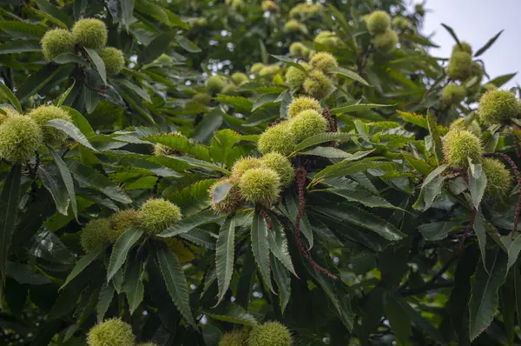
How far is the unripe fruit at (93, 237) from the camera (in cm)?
189.4
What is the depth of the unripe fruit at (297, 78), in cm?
263.3
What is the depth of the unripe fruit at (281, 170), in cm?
179.8
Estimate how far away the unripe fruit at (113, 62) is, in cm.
253.5
